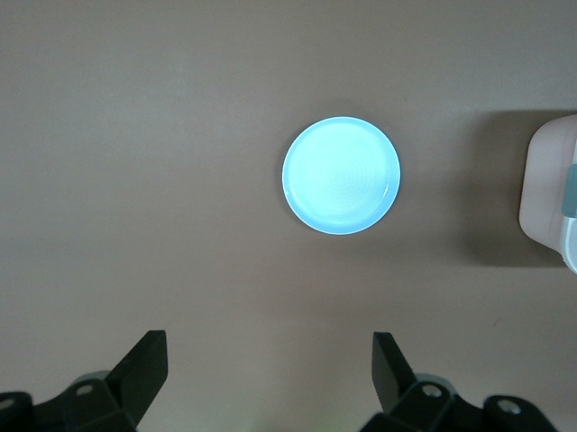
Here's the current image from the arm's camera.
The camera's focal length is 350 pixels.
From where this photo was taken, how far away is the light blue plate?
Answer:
56.7cm
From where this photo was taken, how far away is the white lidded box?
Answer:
48.2cm
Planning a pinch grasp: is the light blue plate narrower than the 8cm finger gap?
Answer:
no
